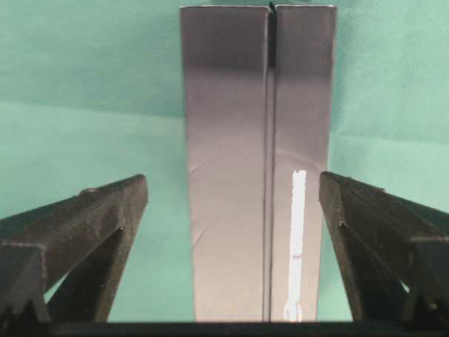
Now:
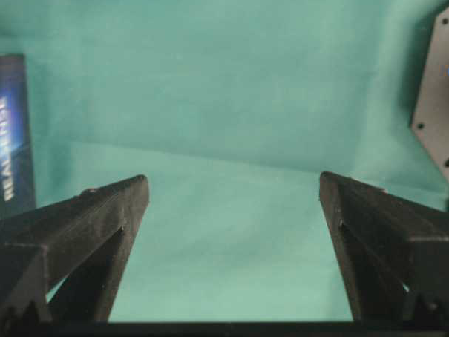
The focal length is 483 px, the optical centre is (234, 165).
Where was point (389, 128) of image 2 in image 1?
out of view
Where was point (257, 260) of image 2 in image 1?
out of view
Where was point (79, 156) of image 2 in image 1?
[381, 162]
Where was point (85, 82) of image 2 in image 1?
[411, 42]
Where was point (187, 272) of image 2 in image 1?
out of view
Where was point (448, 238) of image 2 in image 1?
on the gripper
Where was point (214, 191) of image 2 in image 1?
out of view
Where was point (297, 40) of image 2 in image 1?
out of view
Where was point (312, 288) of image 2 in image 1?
out of view
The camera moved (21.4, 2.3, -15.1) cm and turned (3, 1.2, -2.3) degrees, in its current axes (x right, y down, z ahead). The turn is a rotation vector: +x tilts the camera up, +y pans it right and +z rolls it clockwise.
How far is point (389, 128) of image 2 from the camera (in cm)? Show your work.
Match in image 1: out of view, so can't triangulate
Estimated depth ~ 39.8 cm
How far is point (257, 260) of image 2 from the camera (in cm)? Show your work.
Match in image 1: out of view, so can't triangulate
Estimated depth ~ 44.3 cm
